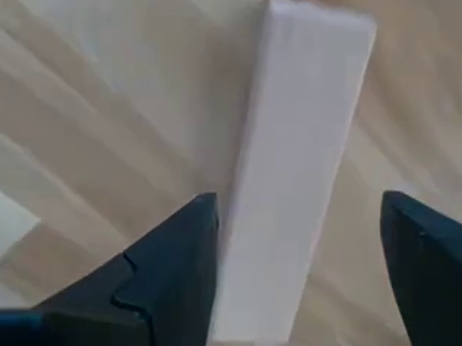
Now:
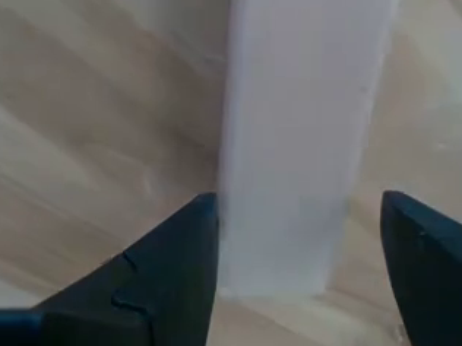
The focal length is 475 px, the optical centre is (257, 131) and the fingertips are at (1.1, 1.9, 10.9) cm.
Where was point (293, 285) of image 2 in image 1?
[266, 330]
